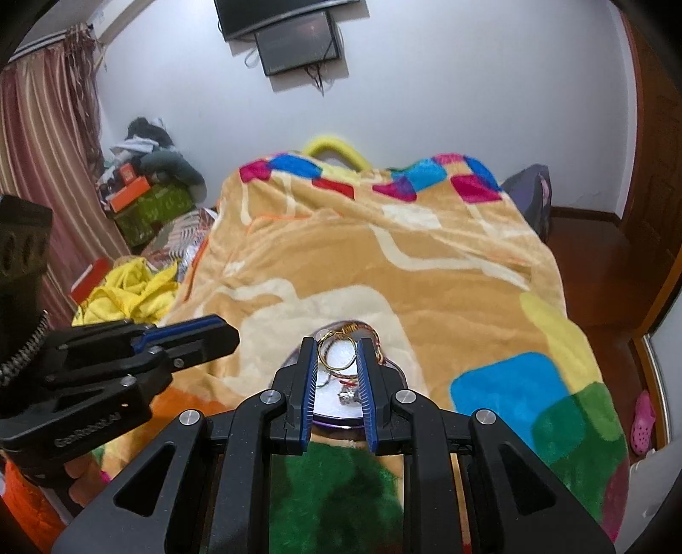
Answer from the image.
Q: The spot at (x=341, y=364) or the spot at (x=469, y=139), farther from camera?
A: spot at (x=469, y=139)
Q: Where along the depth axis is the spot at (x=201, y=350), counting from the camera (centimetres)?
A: 11.9
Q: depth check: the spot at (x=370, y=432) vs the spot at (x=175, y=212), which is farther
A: spot at (x=175, y=212)
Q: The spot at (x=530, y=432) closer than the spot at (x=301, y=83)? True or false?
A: true
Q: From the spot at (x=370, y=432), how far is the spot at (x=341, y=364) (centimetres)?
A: 13.7
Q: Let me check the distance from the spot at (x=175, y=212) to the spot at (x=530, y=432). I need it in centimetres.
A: 189.4
